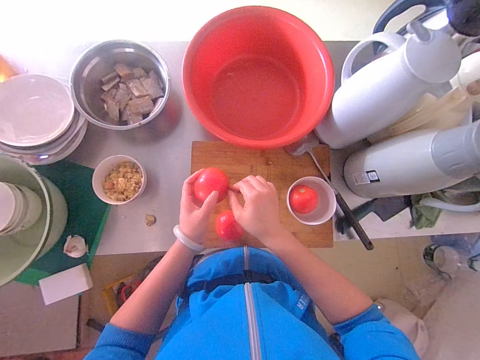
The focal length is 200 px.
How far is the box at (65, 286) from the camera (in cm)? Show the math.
Endpoints: (41, 293), (90, 275)
Actual size: about 12.4 cm
Apparent size = sqrt((90 - 41)^2 + (293 - 275)^2) = 52 px
Depth = focal length * actual size / apparent size = 200 * 12.4 / 52 = 47.7 cm
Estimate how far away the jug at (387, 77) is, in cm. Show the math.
Endpoints: (315, 130), (447, 28)
Actual size: about 35.4 cm
Apparent size = sqrt((447 - 315)^2 + (130 - 28)^2) = 167 px
Depth = focal length * actual size / apparent size = 200 * 35.4 / 167 = 42.4 cm
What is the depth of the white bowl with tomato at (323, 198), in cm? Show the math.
Endpoints: (286, 201), (336, 201)
Actual size: about 12.5 cm
Apparent size = 336 - 286 = 50 px
Depth = focal length * actual size / apparent size = 200 * 12.5 / 50 = 50.0 cm
